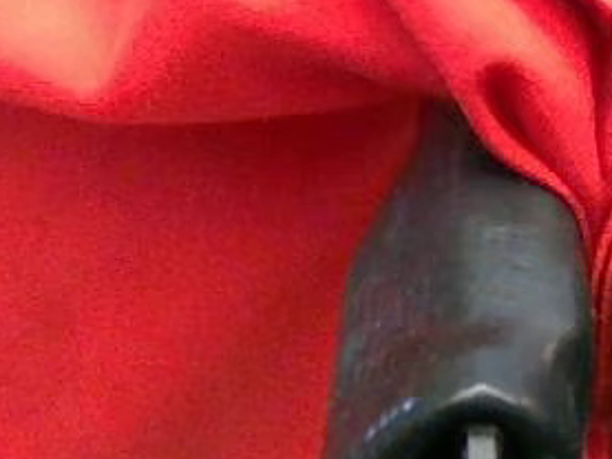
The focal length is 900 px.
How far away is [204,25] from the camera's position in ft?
0.229

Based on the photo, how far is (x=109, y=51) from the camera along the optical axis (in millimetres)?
76

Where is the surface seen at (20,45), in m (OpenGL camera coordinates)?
(-0.024, 0.016, -0.080)

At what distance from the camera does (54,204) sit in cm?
11.4

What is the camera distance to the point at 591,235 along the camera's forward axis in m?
0.060

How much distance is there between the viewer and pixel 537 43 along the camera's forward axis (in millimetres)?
59

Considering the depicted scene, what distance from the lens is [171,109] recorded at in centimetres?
7.8

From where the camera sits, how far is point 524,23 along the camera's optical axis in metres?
0.060

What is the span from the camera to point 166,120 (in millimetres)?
80

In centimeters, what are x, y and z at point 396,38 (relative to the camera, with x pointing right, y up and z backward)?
(0.7, 1.4, -6.6)

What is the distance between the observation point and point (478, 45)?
5.9 cm
